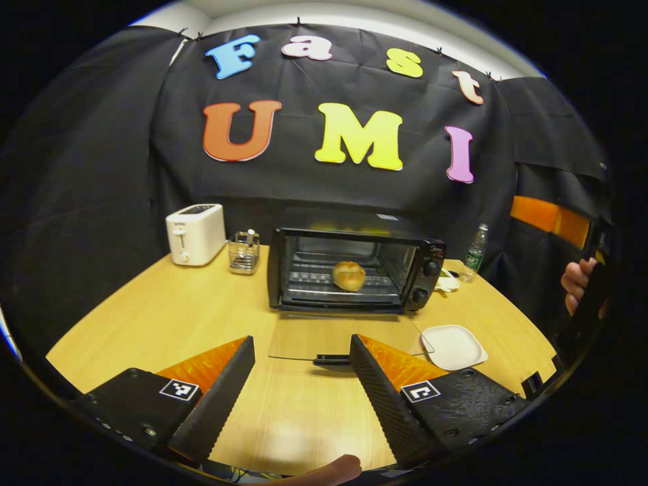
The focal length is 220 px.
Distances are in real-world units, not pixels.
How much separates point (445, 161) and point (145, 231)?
1294 millimetres

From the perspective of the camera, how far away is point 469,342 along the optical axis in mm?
334

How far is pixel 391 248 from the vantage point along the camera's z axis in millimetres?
513

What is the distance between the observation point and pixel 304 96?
2.178 ft

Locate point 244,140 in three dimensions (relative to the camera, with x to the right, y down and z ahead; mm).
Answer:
(-295, -448, 694)

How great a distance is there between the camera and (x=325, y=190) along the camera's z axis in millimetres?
794

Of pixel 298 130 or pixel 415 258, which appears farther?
pixel 298 130

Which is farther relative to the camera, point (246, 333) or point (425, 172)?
point (425, 172)

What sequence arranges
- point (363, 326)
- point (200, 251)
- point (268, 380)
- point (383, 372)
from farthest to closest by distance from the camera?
point (200, 251) > point (363, 326) > point (268, 380) > point (383, 372)

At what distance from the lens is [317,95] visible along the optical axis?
66.8 centimetres

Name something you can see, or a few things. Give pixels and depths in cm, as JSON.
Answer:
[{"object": "counter", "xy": [161, 317], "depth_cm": 32.4}, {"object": "oven door", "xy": [343, 336], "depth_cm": 36.7}]

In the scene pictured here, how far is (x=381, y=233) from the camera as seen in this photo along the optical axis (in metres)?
0.390

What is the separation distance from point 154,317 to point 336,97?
996mm

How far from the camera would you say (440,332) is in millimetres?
374

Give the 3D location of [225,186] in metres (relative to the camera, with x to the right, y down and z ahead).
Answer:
(-0.375, -0.249, 0.740)

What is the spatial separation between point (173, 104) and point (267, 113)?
0.450 m

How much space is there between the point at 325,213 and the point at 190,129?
2.309 ft

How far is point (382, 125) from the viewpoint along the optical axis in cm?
71.9
